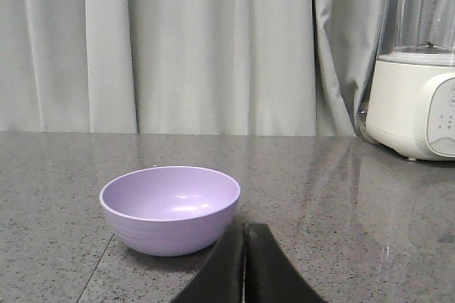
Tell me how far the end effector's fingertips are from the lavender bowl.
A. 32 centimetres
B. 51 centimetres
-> A
